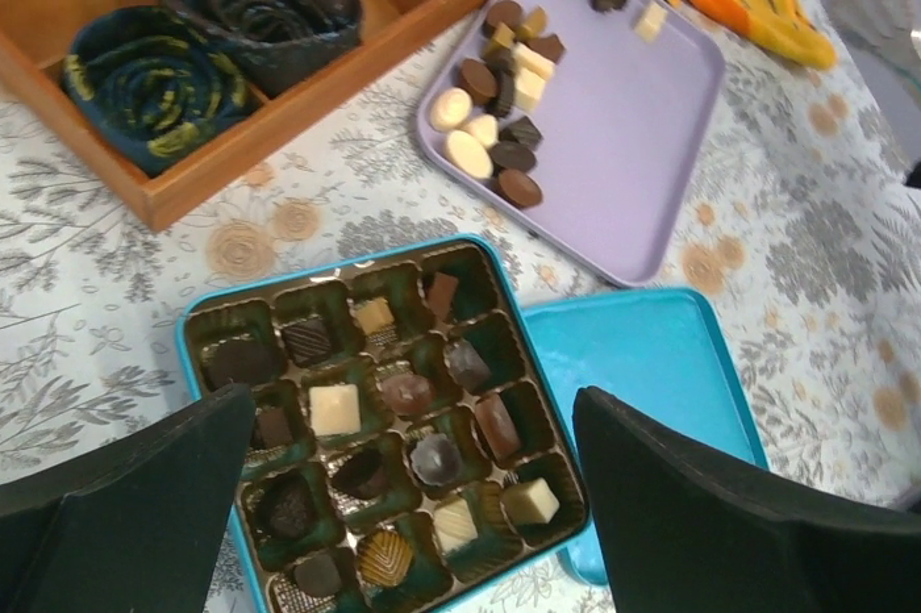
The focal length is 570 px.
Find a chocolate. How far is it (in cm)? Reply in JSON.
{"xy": [517, 187], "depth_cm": 40.2}
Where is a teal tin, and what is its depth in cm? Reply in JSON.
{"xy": [245, 312], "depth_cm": 28.9}
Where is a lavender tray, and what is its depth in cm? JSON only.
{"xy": [621, 115], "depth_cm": 48.4}
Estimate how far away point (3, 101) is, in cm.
32.1
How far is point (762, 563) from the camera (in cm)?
6.7
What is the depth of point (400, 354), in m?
0.321
